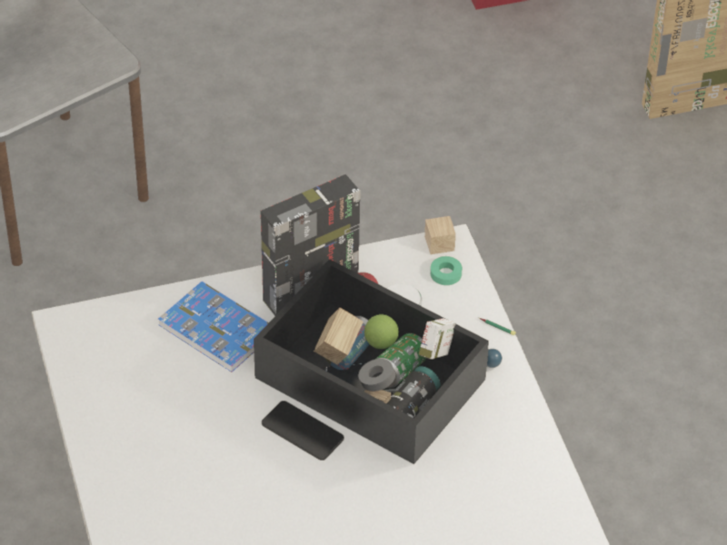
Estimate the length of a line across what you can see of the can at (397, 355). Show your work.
True span ≈ 6.2 cm
Edges: (390, 347), (411, 371)
Span in pixels = √((411 - 390)² + (371 - 347)²) = 32 px
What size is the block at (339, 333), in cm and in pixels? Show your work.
True span ≈ 9.8 cm
Edges: (328, 359), (349, 313)
Span in pixels = √((349 - 328)² + (359 - 313)²) = 51 px
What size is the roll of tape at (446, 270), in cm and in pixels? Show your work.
True span ≈ 6.6 cm
Edges: (430, 270), (462, 270)
Span in pixels = 462 - 430 = 32 px
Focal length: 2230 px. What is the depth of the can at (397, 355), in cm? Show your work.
Distance = focal length · true span / span in pixels = 2230 · 6.2 / 32 = 432.1 cm
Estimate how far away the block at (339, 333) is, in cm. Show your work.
Distance = focal length · true span / span in pixels = 2230 · 9.8 / 51 = 428.5 cm
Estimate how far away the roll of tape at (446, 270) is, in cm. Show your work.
Distance = focal length · true span / span in pixels = 2230 · 6.6 / 32 = 459.9 cm
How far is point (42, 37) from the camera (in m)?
5.492
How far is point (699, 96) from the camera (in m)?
5.982
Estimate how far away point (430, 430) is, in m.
4.284
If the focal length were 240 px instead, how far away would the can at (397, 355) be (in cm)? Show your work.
Distance = focal length · true span / span in pixels = 240 · 6.2 / 32 = 46.5 cm
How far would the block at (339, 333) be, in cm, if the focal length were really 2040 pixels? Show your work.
Distance = focal length · true span / span in pixels = 2040 · 9.8 / 51 = 392.0 cm
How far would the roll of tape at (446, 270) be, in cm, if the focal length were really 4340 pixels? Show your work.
Distance = focal length · true span / span in pixels = 4340 · 6.6 / 32 = 895.1 cm
